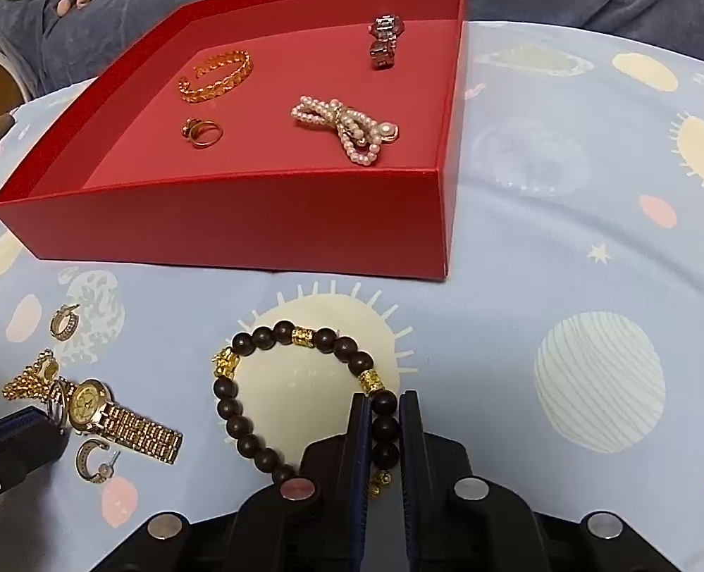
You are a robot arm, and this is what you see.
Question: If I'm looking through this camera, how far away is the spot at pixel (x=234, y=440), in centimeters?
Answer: 13.5 cm.

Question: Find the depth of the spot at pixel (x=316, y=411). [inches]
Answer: 5.3 in.

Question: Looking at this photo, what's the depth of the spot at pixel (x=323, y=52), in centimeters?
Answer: 27.4 cm.

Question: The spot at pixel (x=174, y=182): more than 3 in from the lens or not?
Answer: Yes.

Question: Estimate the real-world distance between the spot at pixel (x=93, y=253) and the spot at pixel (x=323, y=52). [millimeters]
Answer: 201 mm.

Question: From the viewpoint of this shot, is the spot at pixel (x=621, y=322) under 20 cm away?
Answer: Yes.

